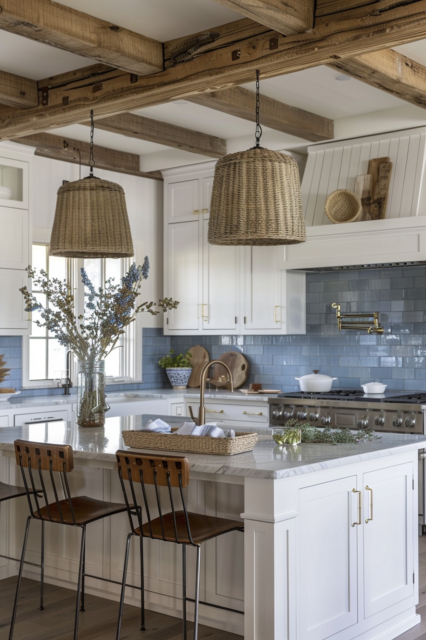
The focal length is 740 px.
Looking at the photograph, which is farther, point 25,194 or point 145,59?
point 25,194

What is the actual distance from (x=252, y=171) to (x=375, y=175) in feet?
8.94

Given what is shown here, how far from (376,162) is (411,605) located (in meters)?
3.21

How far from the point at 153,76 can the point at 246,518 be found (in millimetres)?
2310

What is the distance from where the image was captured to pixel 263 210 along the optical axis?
300 cm

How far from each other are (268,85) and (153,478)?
9.42ft

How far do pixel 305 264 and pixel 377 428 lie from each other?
57.0 inches

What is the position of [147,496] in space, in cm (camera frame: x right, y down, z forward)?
(-33, 89, 374)

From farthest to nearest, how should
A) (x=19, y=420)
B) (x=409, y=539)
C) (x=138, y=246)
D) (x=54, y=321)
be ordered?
(x=138, y=246) > (x=19, y=420) > (x=54, y=321) > (x=409, y=539)

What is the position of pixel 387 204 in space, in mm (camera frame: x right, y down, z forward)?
(1283, -849, 5445)

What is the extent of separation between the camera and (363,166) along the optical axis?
563cm

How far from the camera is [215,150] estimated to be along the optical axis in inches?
241

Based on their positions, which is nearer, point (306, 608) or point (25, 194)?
point (306, 608)

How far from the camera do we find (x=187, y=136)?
588cm

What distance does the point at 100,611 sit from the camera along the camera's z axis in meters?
3.73

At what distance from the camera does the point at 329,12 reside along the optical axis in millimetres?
3221

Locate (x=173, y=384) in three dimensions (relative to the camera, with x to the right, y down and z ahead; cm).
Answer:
(-37, 61, 696)

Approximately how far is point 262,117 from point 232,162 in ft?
6.73

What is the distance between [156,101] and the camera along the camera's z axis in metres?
4.01

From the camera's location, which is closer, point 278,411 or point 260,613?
point 260,613

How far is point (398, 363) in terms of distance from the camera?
592 centimetres

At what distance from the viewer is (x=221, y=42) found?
3630 millimetres

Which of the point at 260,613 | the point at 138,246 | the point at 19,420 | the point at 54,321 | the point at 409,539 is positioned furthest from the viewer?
the point at 138,246
